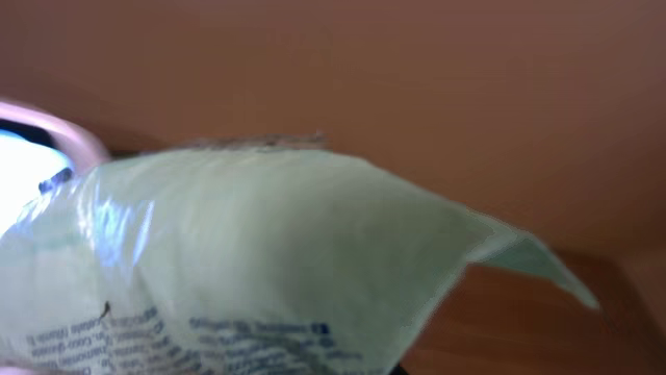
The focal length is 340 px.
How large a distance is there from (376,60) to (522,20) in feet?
0.26

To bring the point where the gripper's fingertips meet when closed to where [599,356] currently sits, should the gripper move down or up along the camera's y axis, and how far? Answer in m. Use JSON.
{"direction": "down", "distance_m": 0.159}

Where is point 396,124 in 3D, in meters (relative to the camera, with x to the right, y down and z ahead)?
(0.047, -0.043, 0.237)

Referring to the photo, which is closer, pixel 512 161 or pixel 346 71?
pixel 346 71

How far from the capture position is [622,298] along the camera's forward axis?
490mm

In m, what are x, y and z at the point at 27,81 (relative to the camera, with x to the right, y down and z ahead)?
(-0.165, -0.057, 0.182)

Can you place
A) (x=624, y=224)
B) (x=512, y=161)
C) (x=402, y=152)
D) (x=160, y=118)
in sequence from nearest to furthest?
1. (x=160, y=118)
2. (x=402, y=152)
3. (x=512, y=161)
4. (x=624, y=224)

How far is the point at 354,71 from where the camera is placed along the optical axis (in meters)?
0.20

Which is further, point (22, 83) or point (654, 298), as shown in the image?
point (654, 298)

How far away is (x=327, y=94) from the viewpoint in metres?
0.21

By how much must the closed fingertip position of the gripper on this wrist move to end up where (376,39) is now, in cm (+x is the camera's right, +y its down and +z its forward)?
(2.5, -11.4, 8.5)

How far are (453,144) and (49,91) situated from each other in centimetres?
26.5

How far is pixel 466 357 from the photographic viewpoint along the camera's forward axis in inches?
11.14

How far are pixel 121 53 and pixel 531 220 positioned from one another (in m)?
0.42

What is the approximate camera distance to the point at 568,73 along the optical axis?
21.1 cm

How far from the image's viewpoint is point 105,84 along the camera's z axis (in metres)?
0.19

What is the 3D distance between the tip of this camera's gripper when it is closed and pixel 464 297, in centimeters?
27.0

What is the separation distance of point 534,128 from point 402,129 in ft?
0.34

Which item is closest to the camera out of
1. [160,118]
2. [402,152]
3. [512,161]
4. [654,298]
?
[160,118]

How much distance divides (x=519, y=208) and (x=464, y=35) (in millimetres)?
248

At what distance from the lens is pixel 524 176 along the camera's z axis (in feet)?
1.01

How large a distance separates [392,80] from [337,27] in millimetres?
50

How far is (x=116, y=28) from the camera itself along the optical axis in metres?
0.16

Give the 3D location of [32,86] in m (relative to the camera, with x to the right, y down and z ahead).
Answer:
(-0.164, -0.055, 0.185)

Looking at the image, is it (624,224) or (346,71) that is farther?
(624,224)

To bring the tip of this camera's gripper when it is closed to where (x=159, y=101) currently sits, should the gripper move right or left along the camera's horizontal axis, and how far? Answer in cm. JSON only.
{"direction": "left", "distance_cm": 10.2}

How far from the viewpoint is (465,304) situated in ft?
1.04
